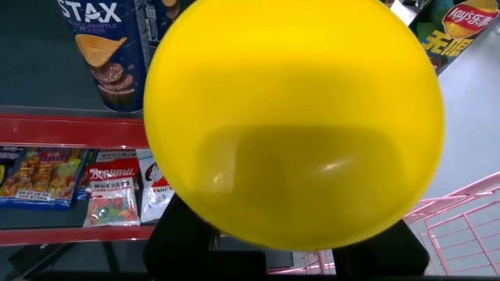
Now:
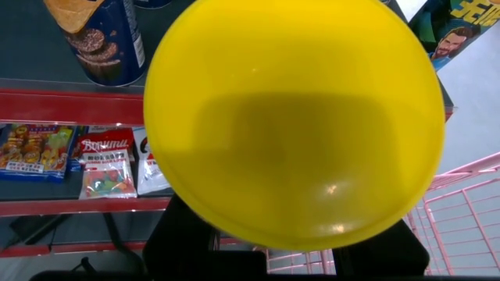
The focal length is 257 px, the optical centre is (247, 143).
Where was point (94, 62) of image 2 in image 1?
[112, 91]
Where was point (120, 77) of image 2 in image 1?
[133, 104]
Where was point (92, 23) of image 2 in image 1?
[114, 59]
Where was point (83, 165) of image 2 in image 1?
[90, 193]
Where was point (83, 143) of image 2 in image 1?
[90, 171]
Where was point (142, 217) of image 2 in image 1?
[143, 249]
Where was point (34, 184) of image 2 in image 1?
[41, 212]
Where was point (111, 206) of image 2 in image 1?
[113, 234]
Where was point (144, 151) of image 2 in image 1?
[149, 179]
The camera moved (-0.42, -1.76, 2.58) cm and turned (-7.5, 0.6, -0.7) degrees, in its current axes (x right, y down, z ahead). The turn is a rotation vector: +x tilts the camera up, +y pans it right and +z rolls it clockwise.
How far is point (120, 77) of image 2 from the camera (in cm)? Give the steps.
Match in image 1: (133, 104)
Lens distortion: small
With the camera's turn undone = (133, 104) rotated by (7.5, -0.6, 0.7) degrees = (127, 67)
Parallax in y = 67 - 77 = -10 px
Pixels from centre = 67 - 143 = -76 px
Depth = (focal length · move down - pixels from centre · move ahead) / parallax = (257 · (-1.76) - (-76) · 2.58) / (-10) = (-452.32 - (-196.08)) / (-10) = -256.24 / (-10) = 25.6 cm
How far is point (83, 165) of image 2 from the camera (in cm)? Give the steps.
Match in image 1: (90, 193)
Lens distortion: small
With the camera's turn undone = (90, 193) rotated by (7.5, -0.6, 0.7) degrees = (88, 157)
Parallax in y = 157 - 165 = -8 px, too small to triangulate
Depth by eye ≈ 63.8 cm
